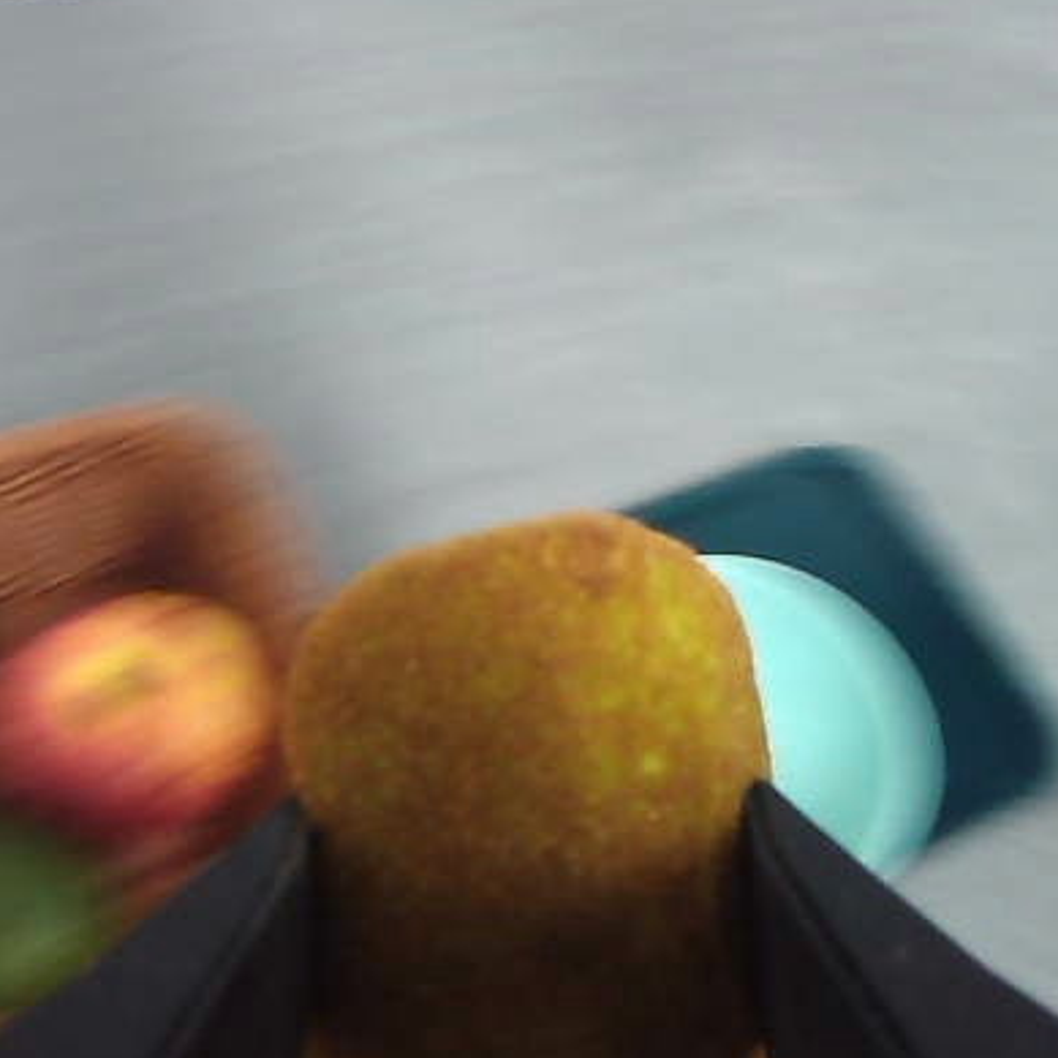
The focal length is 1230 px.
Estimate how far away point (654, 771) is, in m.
0.108
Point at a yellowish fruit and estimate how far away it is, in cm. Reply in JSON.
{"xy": [531, 825], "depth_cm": 10.5}
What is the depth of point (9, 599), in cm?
41.7
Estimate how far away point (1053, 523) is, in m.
0.534
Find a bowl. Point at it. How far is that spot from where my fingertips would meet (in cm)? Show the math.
Where the fingertips would meet: pixel (544, 825), depth ≈ 12.3 cm
Bowl: pixel (855, 716), depth ≈ 46.6 cm
Ahead = object depth − fingertip depth = 46.6 − 12.3 = 34.3 cm
Right of the fingertips ≈ 12.0 cm
Down from the fingertips ≈ 4.1 cm
Distance = √(ahead² + right² + down²) = √(34.3² + 12.0² + 4.1²) = 36.6 cm
